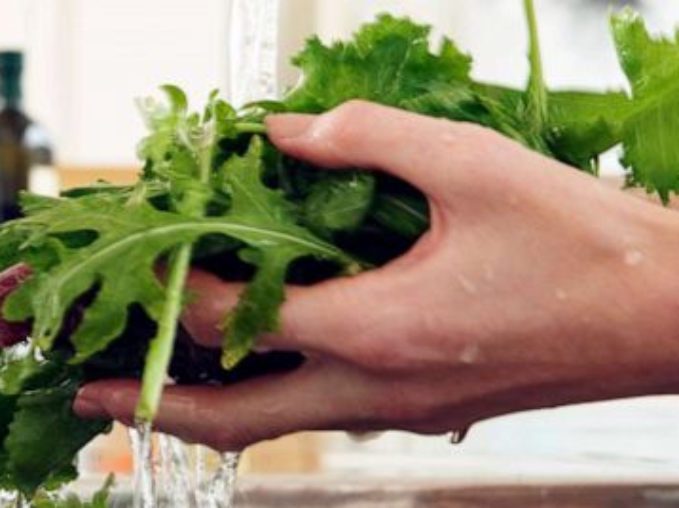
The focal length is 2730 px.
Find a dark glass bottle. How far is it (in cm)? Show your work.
Position in the image: (14, 146)
Endpoints: (10, 50), (16, 217)
Apparent size = √((16 - 10)² + (217 - 50)²) = 167 px
Actual size ≈ 12.9 cm
Distance = focal length · actual size / apparent size = 2730 · 12.9 / 167 = 210.9 cm
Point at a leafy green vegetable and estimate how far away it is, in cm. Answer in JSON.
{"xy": [283, 213], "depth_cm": 69.6}
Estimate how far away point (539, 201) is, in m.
0.662
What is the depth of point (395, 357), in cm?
67.1
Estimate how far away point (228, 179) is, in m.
0.698
